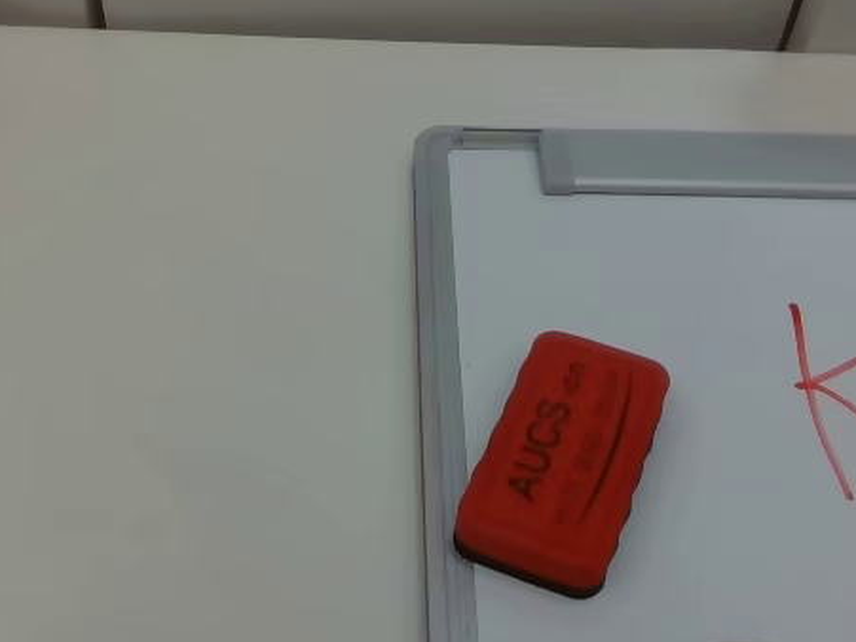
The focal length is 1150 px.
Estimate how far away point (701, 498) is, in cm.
45.3
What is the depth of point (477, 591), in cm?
42.4
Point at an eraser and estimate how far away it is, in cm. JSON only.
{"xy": [566, 462], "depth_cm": 43.7}
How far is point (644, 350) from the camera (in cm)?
50.3
